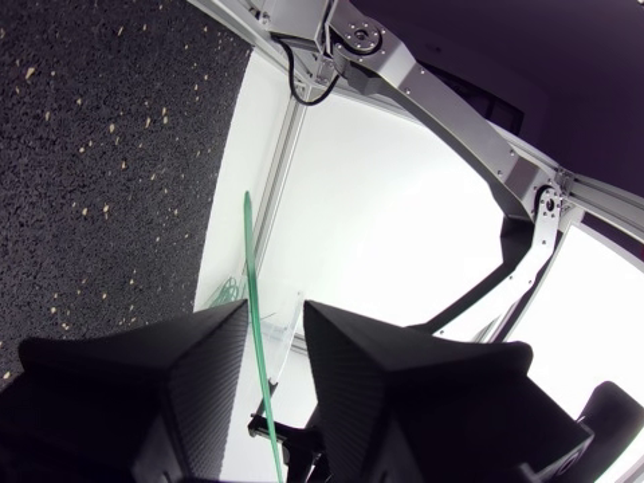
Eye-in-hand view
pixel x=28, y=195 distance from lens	10 centimetres.
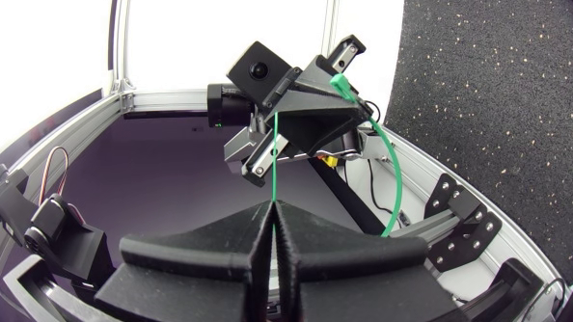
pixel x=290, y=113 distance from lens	15 centimetres.
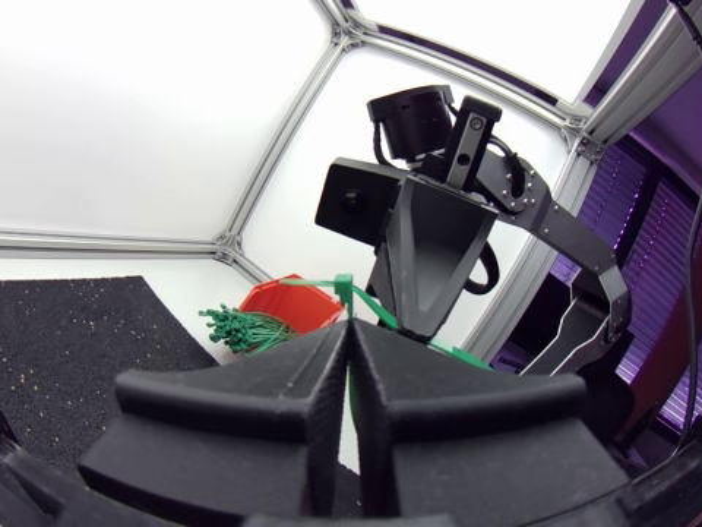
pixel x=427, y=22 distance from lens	61 centimetres.
